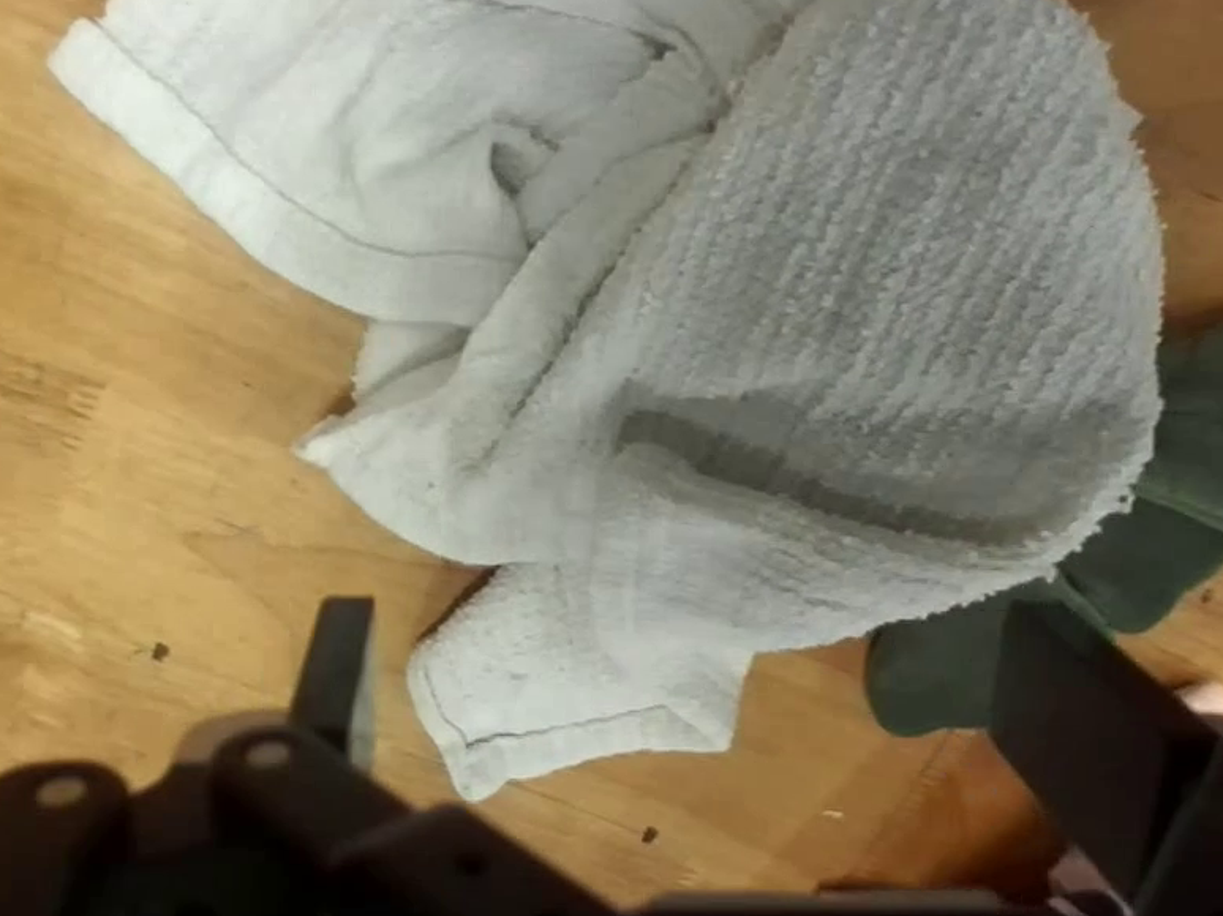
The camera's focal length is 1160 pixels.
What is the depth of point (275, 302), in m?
0.298
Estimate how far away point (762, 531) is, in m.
0.228
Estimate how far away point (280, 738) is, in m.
0.117
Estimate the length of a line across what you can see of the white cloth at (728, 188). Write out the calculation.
True size ≈ 16.9 cm
Edges: (358, 398), (1058, 3)
Apparent size = √((1058 - 358)² + (398 - 3)²) = 804 px
